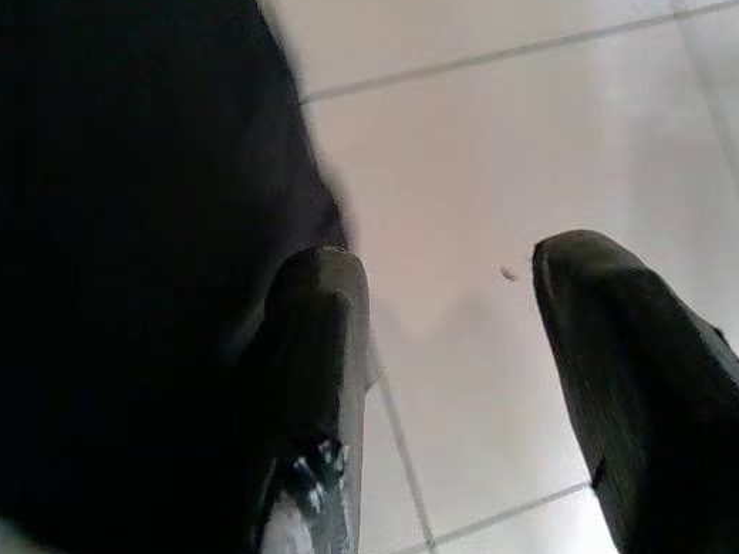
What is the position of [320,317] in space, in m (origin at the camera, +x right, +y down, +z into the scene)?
(-0.006, 0.005, 0.071)

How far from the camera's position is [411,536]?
63.6 centimetres

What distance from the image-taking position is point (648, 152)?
2.304 ft

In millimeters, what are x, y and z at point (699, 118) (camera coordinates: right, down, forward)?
(442, -211, 704)

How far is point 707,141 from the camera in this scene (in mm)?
704

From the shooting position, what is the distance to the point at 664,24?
70.1 cm

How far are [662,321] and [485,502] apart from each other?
639mm

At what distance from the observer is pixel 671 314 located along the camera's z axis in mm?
64

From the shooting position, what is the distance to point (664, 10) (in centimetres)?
70.0

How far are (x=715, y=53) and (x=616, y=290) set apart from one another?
0.828 metres

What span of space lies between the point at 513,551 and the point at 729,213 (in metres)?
0.508

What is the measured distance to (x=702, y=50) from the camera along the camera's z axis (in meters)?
0.703

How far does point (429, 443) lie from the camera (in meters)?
0.639

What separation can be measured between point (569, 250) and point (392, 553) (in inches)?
24.78

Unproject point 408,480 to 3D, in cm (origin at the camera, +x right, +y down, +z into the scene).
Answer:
(4.5, 22.9, 63.5)

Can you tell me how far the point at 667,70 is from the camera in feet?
2.306
